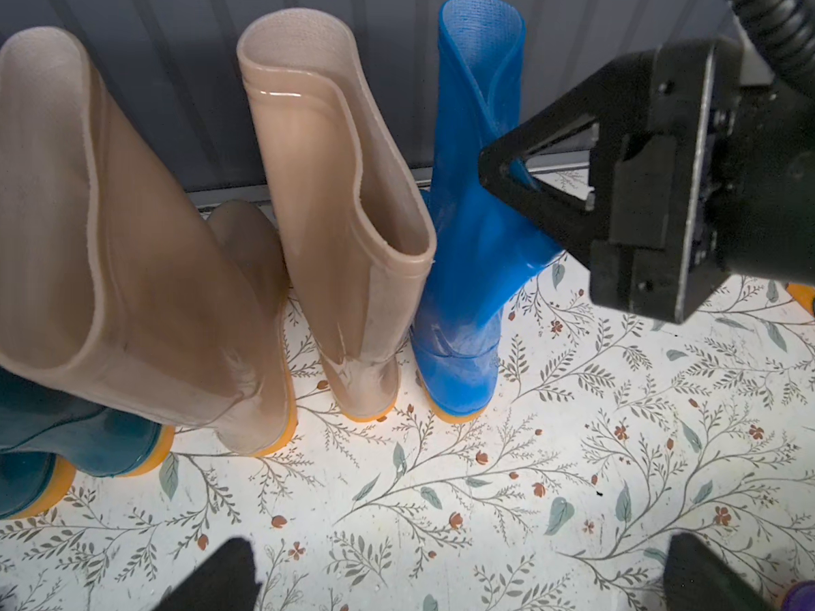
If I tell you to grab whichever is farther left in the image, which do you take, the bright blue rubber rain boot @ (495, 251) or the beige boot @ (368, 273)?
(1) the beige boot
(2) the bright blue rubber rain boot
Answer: (1) the beige boot
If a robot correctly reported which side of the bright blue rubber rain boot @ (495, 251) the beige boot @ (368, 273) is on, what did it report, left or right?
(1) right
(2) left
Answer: (2) left
